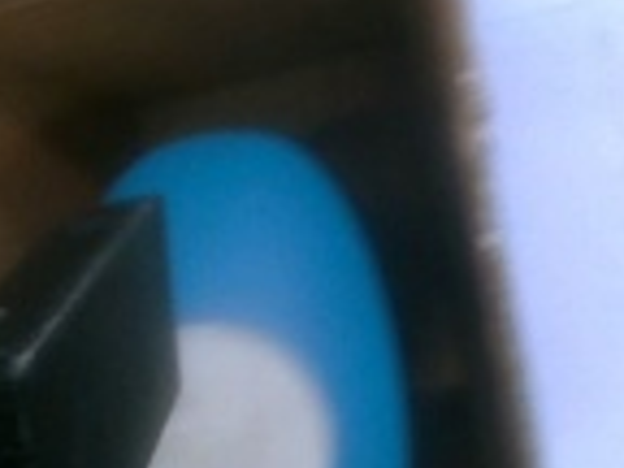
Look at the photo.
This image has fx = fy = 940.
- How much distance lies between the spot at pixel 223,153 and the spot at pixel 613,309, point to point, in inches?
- 7.4 in
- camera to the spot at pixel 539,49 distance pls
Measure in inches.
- 12.1 in
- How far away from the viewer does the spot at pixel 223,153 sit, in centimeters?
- 15.9 cm
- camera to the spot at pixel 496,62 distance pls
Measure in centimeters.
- 30.8 cm
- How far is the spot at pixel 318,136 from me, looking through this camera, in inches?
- 12.2 in
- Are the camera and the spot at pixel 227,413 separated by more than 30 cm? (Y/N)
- N
